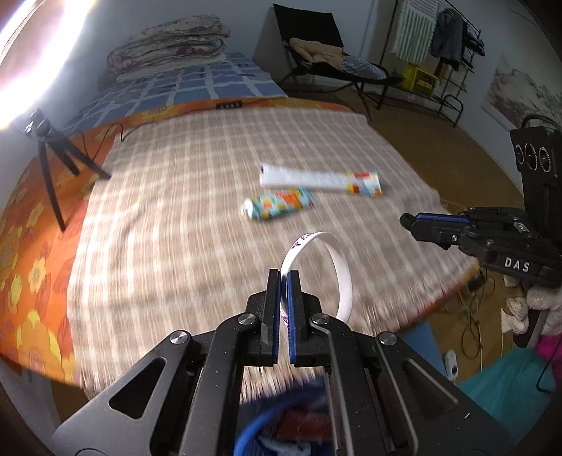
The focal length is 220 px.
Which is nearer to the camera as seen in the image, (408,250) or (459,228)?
(459,228)

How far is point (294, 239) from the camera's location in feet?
0.866

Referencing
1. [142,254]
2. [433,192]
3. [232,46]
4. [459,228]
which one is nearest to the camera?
[459,228]

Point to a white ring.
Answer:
(321, 270)

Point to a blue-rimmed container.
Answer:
(260, 424)

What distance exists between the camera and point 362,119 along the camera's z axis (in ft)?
1.764

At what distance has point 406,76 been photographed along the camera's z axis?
4.737 feet

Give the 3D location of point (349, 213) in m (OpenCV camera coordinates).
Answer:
(0.098, -0.012, 0.304)

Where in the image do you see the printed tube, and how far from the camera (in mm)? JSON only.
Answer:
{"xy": [279, 208], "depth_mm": 280}

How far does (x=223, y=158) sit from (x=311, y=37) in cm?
147.9

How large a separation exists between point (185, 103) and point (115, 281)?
508 mm

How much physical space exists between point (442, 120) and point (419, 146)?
4.809ft

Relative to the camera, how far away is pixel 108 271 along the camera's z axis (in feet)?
0.645

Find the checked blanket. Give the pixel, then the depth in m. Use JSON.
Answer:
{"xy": [169, 196], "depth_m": 0.279}

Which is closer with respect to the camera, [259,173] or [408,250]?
[408,250]

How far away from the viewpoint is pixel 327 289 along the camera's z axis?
23.2cm

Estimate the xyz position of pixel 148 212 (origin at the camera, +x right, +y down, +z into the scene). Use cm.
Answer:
(-18.4, -1.3, 25.7)

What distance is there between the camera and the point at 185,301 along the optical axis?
7.83 inches

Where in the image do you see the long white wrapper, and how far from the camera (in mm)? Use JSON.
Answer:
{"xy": [320, 181], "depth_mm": 320}

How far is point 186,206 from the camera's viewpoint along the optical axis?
27.3cm

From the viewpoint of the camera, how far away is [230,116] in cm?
43.6

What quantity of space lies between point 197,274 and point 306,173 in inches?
8.41
